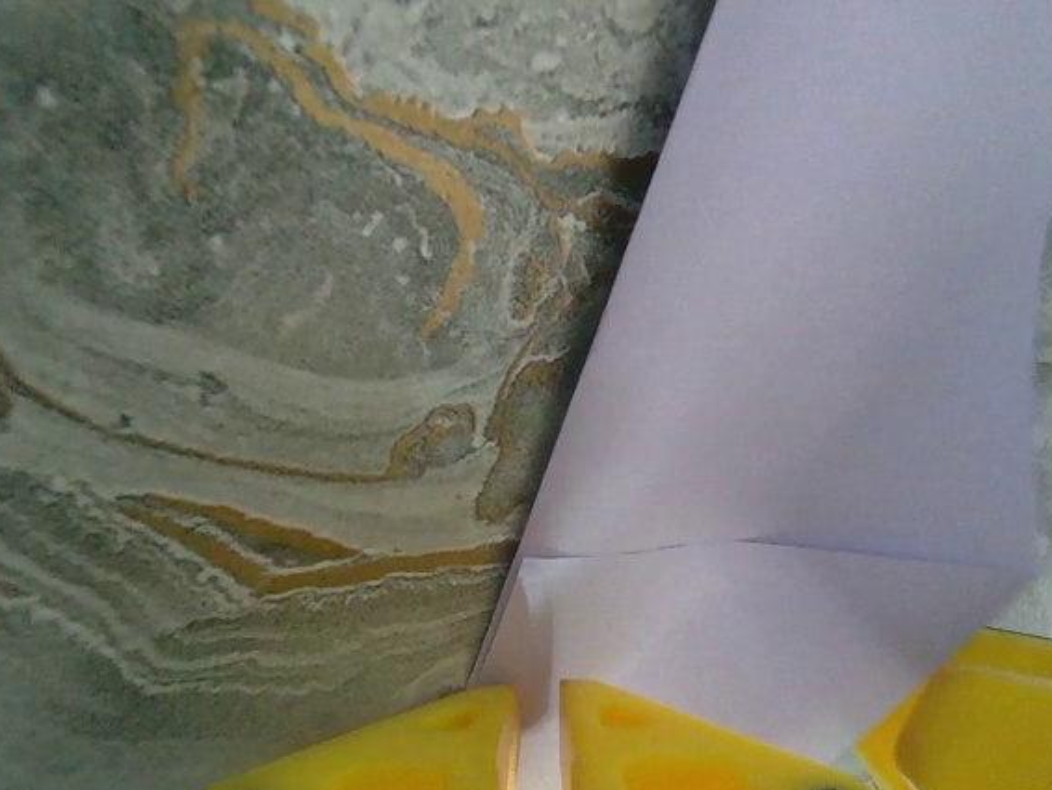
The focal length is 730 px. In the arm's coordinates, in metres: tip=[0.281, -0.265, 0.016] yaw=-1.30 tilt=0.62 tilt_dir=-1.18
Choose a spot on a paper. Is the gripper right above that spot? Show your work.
Paper: pixel (785, 510)
Going straight down, the gripper lands at: (526, 717)
Gap right in the image: about 0.048 m
Gap up in the image: about 0.016 m
Image right, in the arm's axes = (cos(yaw), sin(yaw)) = (cos(-1.30), sin(-1.30)) = (0.267, -0.964)
Image up, in the arm's axes = (-sin(yaw), cos(yaw)) = (0.964, 0.267)
Move = gap right * image right + gap up * image up = 0.048 * (0.267, -0.964) + 0.016 * (0.964, 0.267) = (0.028, -0.042) m
Target = tip + move = (0.281, -0.265) + (0.028, -0.042) = (0.309, -0.307) m
Distance to move = sqrt(0.028^2 + (-0.042)^2) = 0.050 m
Lined up (within 0.02 m)? 0.050 >= 0.02, so no
